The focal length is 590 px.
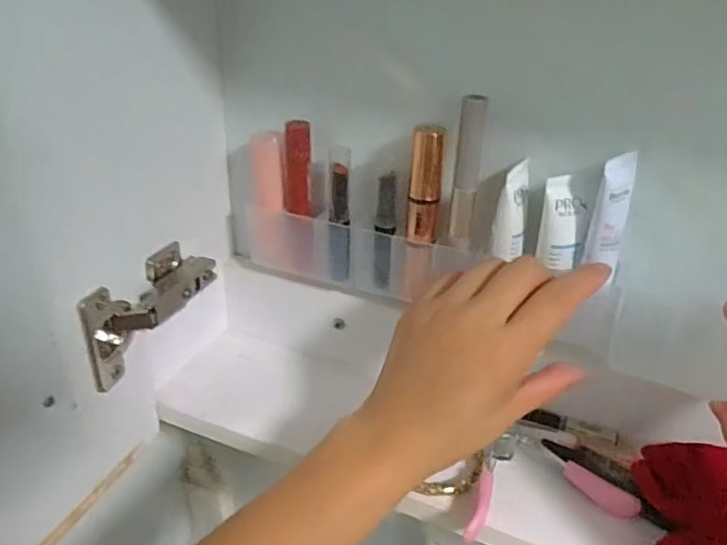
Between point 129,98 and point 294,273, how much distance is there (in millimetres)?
149

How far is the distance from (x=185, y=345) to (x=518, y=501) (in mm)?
241

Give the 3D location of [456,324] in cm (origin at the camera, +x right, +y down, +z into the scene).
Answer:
(4.5, 2.5, 28.6)

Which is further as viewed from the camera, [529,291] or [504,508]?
[504,508]

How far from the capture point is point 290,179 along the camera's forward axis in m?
0.373

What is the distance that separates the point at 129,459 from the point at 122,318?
10.3 cm

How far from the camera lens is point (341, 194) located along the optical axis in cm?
36.7

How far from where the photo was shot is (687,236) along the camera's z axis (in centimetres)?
32.5

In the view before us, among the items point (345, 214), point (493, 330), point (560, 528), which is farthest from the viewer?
point (345, 214)

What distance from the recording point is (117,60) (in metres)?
0.308

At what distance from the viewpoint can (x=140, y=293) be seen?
0.358 m

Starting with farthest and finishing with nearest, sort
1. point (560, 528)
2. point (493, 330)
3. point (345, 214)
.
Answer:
point (345, 214)
point (560, 528)
point (493, 330)

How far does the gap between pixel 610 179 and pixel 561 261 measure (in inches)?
2.11

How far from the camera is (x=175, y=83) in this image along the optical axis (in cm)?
35.1

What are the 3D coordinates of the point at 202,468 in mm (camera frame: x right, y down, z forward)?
(-136, 166, 499)

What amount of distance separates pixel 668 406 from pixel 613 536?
88 mm

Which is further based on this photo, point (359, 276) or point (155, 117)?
point (359, 276)

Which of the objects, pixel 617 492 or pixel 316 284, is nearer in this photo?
pixel 617 492

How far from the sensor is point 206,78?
1.221 feet

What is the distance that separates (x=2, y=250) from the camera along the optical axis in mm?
280

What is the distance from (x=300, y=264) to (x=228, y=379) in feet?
0.317

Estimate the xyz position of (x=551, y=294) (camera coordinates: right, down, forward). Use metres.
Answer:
(0.090, 0.010, 0.283)

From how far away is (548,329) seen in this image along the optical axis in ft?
0.910
